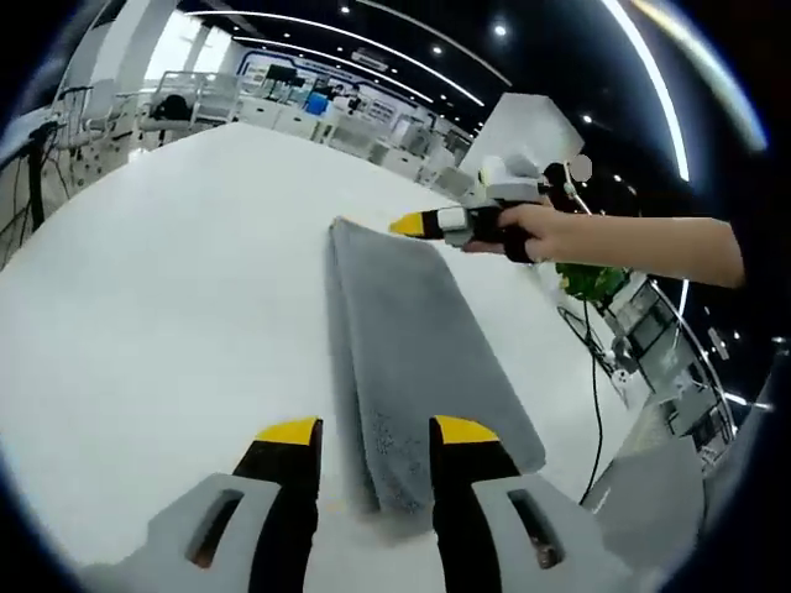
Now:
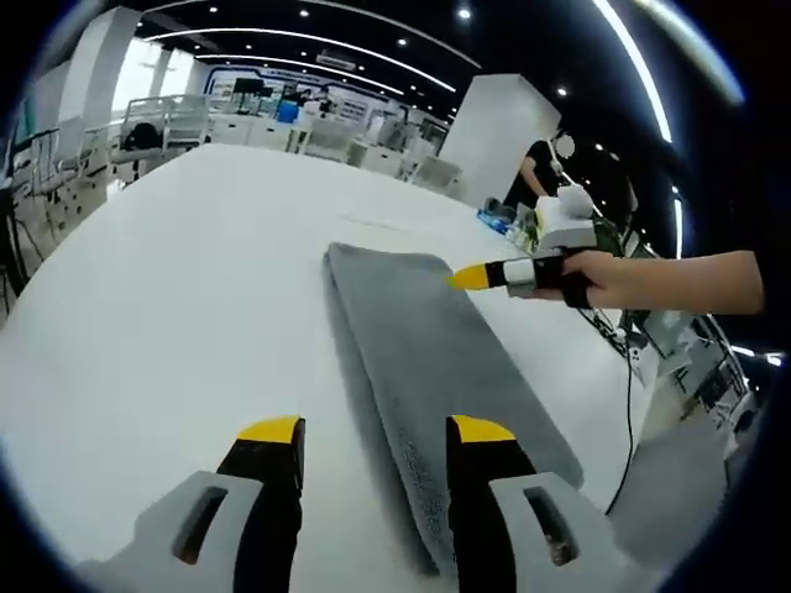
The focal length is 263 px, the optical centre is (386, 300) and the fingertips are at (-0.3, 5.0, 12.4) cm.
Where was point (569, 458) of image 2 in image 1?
[533, 441]
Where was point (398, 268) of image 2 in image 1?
[397, 248]
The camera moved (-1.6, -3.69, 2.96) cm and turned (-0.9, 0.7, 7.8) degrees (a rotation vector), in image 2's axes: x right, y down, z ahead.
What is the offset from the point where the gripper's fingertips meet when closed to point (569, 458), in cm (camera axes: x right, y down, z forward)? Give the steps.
In image 1: (533, 441)
Lens distortion: too large to triangulate
Depth ≈ 17.5 cm
Right of the camera ≈ 18.0 cm
Down from the camera ≈ 15.7 cm
Offset = (right, down, depth) - fingertips = (18.0, 15.7, 17.5) - (-0.3, 5.0, 12.4) = (18.3, 10.7, 5.1) cm
Between the fingers? no
